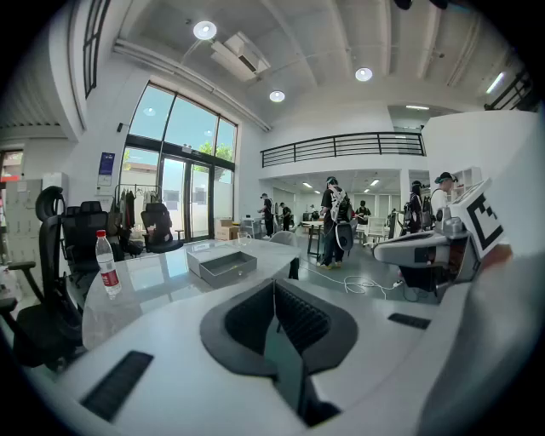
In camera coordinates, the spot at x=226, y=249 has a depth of 0.66 m.
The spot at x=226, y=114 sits 3.72 m from the camera.
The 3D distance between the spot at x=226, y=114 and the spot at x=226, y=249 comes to 5.11 m.
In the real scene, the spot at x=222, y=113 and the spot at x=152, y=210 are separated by 4.08 m, point to point.
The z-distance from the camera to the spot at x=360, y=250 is 2.90 m.
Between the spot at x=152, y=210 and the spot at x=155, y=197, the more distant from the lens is the spot at x=155, y=197.
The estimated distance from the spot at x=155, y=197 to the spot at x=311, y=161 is 4.55 m.
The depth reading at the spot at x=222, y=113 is 3.65 m.
